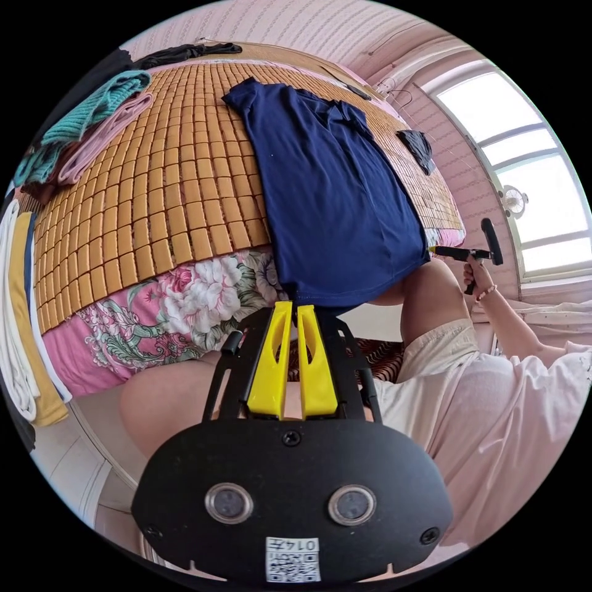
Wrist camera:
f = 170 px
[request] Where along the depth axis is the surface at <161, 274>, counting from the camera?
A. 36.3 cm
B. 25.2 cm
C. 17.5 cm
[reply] C.
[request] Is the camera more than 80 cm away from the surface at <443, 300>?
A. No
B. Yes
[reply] A.
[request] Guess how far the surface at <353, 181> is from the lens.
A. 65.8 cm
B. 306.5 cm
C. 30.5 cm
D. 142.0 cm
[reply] C.
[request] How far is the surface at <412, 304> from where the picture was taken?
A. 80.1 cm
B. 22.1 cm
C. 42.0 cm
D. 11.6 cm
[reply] C.
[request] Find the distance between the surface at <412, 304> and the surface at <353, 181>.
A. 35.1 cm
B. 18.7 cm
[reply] A.
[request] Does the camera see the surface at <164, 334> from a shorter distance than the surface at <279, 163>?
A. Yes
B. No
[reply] A.
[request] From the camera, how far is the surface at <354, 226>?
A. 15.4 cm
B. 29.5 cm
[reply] B.
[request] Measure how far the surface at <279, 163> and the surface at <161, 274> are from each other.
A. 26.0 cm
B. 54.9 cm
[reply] A.
